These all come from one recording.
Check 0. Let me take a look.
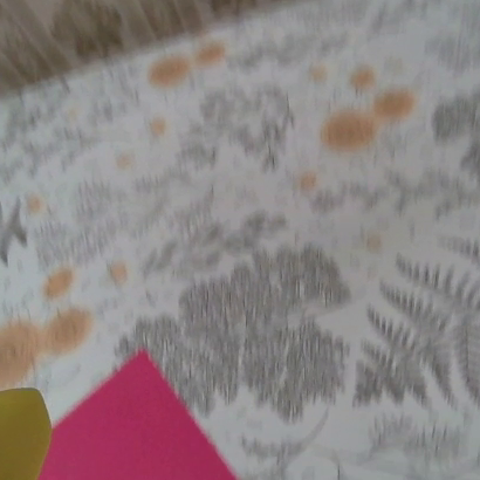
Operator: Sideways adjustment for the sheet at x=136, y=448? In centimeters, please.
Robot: left 7.5 cm
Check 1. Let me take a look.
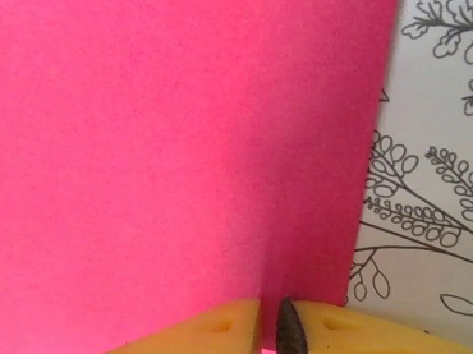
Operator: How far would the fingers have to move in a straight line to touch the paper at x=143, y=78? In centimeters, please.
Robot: 5.1 cm
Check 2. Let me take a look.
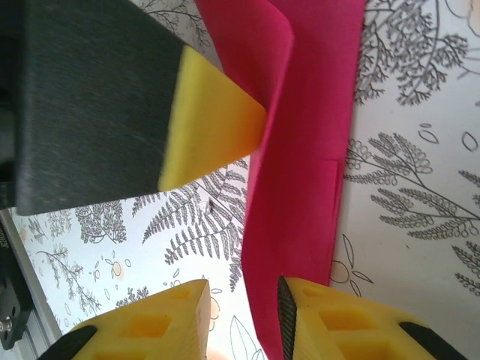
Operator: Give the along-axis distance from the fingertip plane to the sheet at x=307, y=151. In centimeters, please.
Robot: 3.4 cm
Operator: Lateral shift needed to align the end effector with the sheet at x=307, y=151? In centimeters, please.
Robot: right 2.3 cm
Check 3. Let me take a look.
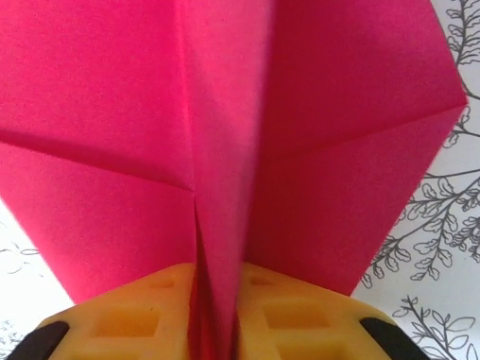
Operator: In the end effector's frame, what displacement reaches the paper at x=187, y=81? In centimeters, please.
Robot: left 0.5 cm, then up 5.0 cm, then forward 0.5 cm
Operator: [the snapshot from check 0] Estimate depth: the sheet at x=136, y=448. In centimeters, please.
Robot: 25.8 cm
